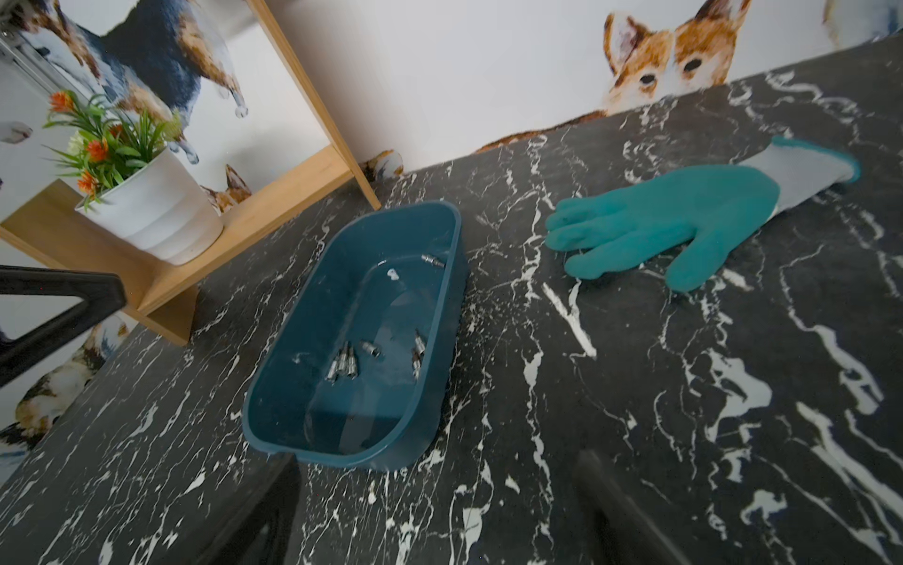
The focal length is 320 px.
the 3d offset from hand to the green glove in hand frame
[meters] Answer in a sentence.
The move is 0.224 m right, 0.027 m up and 0.201 m forward.
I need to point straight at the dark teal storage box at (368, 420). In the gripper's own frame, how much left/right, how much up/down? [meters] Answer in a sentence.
The in-plane displacement from the gripper axis to the dark teal storage box at (368, 420) amounts to 0.064 m left and 0.138 m down.
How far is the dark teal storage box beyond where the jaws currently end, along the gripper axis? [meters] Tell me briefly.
0.139 m.
